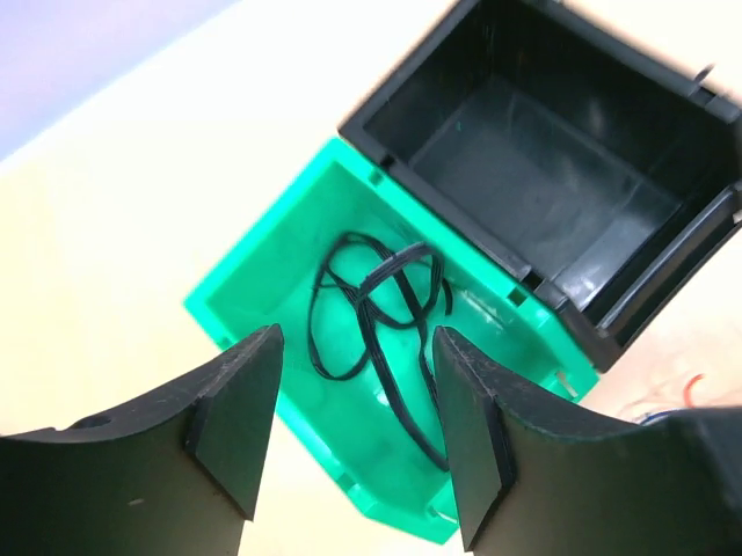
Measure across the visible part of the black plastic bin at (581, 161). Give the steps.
Physical size ≈ 18.0 cm
Edge pixels: (436, 27), (700, 266)
Apparent size = √((700 - 436)² + (266 - 27)²) = 356 px
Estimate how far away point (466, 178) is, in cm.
29.1
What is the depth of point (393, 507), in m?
0.204
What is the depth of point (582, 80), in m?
0.239
